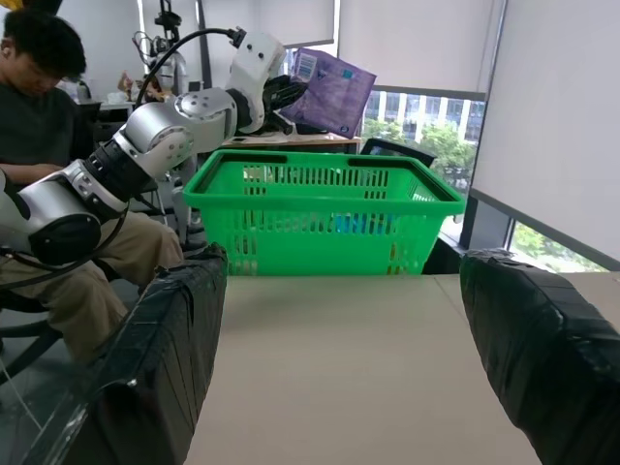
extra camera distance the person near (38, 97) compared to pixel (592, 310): 0.996 m.
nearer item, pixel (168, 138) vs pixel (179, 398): Pixel (179, 398).
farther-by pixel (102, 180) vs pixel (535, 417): 0.293 m.
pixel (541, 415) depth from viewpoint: 0.067 m.
